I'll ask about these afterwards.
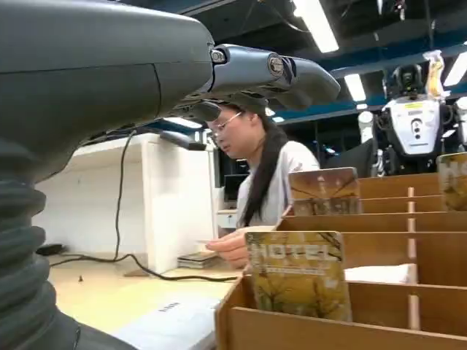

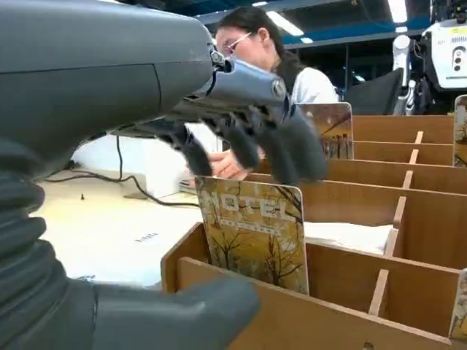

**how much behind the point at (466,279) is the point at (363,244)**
about 6.7 cm

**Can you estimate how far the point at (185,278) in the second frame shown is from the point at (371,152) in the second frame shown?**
about 13.4 cm

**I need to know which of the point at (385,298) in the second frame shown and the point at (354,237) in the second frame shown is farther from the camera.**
the point at (354,237) in the second frame shown

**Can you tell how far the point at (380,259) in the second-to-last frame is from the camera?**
about 18.8 cm

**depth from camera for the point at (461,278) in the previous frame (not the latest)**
about 16.5 cm

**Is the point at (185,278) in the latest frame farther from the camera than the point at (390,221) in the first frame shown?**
no

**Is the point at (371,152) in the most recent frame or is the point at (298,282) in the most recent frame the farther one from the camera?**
the point at (371,152) in the most recent frame

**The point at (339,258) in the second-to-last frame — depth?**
about 14.5 cm

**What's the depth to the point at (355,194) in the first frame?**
about 23.1 cm

